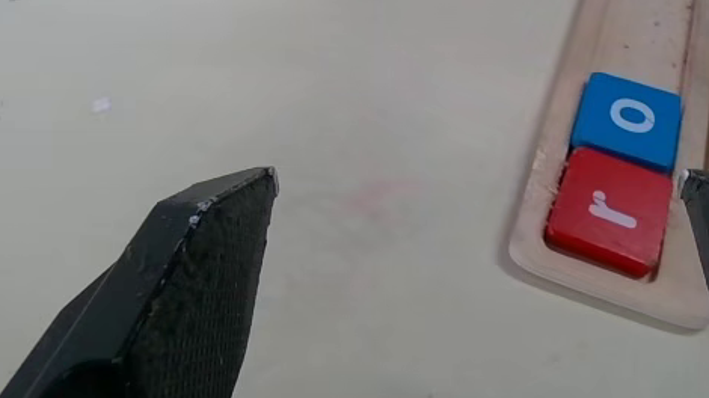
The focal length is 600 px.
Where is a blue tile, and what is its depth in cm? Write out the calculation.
Pixel: (628, 118)
Endpoints: (580, 108), (678, 133)
Span in pixels = sqrt((678 - 580)**2 + (133 - 108)**2) = 101 px
Real span ~ 3.0 cm
Distance = focal length * real span / span in pixels = 600 * 3.0 / 101 = 17.8 cm
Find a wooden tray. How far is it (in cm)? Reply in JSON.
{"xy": [658, 23], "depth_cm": 21.8}
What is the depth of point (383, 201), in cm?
17.4
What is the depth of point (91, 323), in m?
0.060
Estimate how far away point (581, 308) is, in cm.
15.6
